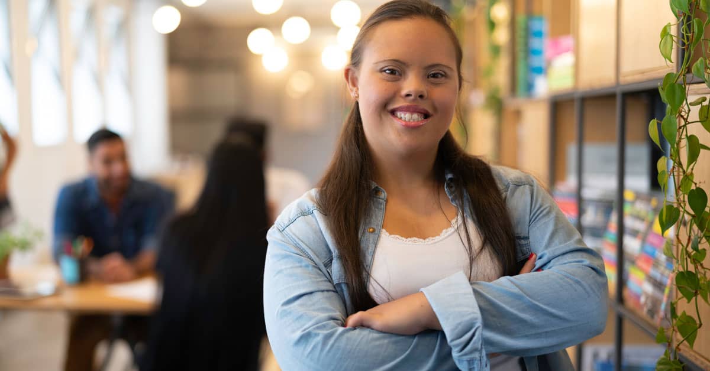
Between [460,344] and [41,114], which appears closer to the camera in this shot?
[460,344]

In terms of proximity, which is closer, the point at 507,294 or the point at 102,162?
the point at 507,294

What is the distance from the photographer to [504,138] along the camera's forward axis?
3771mm

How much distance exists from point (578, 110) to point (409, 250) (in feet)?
4.23

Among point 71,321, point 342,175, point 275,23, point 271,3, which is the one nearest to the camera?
point 342,175

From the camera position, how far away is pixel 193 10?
9812 millimetres

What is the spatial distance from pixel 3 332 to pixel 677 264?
471 cm

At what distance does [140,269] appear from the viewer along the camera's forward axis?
3.26 metres

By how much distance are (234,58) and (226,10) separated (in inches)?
30.3

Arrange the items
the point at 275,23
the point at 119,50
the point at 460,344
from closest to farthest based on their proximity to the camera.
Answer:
1. the point at 460,344
2. the point at 119,50
3. the point at 275,23

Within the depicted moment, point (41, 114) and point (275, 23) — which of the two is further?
point (275, 23)

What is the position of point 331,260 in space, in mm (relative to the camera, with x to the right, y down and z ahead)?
(-45, 141, 1236)

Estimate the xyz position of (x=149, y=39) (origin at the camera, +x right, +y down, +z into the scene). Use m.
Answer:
(-2.76, -1.96, 8.83)

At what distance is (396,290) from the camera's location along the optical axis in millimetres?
1207

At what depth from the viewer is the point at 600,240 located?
225cm

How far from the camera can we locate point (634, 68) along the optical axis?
171 centimetres

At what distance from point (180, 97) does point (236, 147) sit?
26.8ft

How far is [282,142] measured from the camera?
10.7m

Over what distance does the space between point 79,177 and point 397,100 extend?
567cm

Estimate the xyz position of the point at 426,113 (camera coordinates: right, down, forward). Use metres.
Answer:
(0.13, -0.13, 1.22)

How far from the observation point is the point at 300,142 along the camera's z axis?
10750mm

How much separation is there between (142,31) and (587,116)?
7442mm

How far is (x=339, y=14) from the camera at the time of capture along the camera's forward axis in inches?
206
